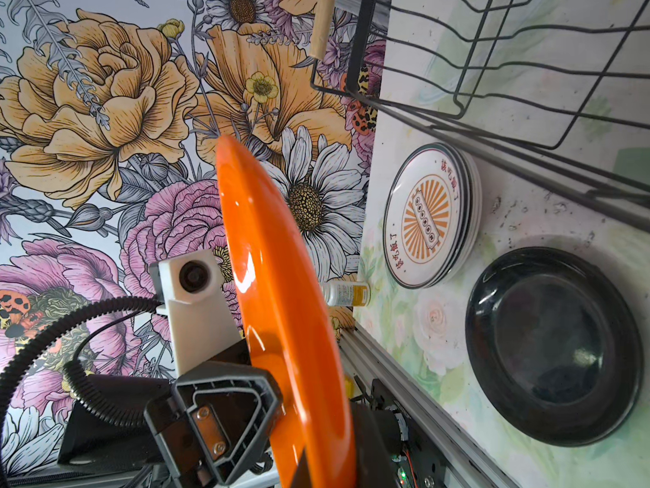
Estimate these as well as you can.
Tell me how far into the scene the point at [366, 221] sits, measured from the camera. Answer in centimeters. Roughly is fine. 64 centimeters
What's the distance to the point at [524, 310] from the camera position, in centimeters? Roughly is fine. 25 centimeters
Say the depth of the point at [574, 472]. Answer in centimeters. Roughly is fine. 21 centimeters
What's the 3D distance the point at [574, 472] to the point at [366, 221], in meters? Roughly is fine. 0.49 meters
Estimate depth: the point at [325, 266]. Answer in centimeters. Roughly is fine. 72 centimeters
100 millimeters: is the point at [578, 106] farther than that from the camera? yes
